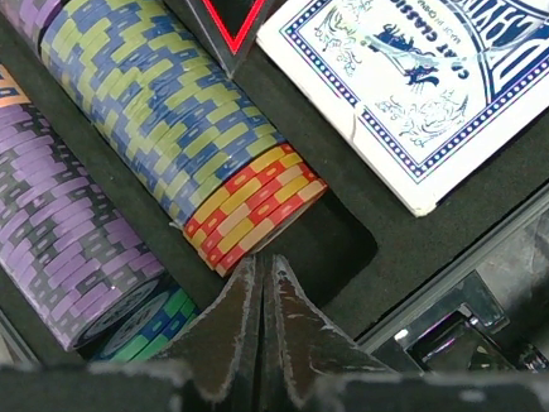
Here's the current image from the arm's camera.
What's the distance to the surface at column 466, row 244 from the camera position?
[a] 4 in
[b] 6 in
[b] 6 in
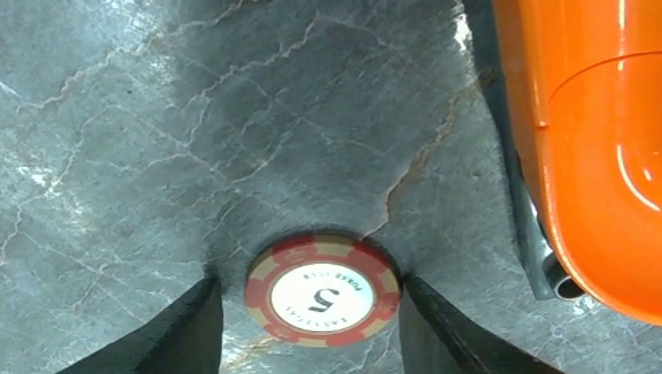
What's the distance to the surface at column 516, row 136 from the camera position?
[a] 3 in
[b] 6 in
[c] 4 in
[c] 4 in
